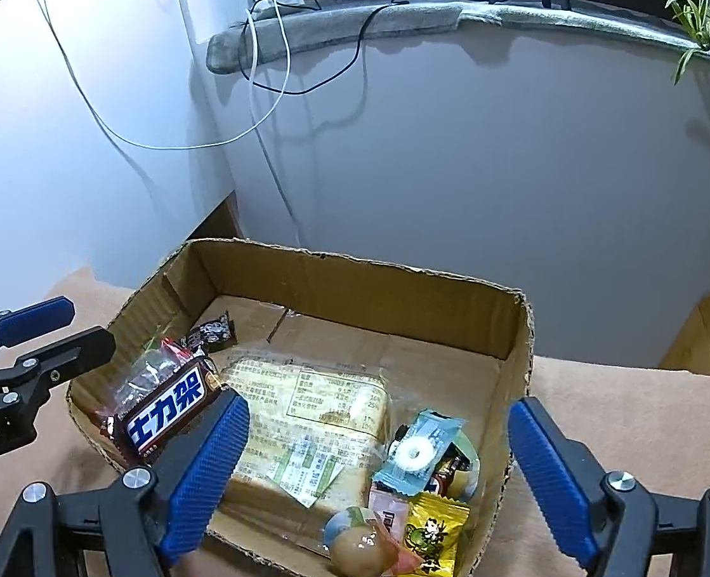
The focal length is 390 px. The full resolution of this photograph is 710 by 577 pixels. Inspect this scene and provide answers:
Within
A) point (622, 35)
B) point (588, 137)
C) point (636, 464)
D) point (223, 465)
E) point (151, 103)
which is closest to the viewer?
point (223, 465)

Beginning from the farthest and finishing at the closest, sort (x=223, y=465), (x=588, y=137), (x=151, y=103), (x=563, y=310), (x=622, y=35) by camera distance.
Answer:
1. (x=563, y=310)
2. (x=151, y=103)
3. (x=588, y=137)
4. (x=622, y=35)
5. (x=223, y=465)

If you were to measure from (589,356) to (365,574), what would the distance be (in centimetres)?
78.5

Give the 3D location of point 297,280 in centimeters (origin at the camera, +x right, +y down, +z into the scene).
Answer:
(-4.1, -0.6, 27.7)

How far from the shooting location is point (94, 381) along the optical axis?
0.22m

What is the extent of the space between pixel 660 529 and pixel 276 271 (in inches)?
10.45

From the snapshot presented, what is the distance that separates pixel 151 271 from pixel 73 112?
0.30m

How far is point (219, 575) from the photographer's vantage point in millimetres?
170

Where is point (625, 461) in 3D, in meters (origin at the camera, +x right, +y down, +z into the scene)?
(0.163, 0.105, 0.178)

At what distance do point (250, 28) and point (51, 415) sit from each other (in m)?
0.59

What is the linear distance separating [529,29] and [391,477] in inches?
20.75

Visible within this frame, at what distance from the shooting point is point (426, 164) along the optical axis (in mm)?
592

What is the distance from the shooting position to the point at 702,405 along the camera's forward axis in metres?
0.18

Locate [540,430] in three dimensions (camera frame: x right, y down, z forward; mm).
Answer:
(50, 38, 92)

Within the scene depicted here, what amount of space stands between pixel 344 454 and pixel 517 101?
50.5 centimetres

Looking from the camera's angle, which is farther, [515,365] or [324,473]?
[515,365]

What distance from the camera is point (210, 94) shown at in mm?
625

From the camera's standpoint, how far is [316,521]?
6.63 inches

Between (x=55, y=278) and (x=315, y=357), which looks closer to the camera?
(x=315, y=357)

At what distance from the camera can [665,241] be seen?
501 millimetres

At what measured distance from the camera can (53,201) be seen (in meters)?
0.40

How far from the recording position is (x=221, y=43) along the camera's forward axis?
53.8 centimetres

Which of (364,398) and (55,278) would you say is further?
(55,278)
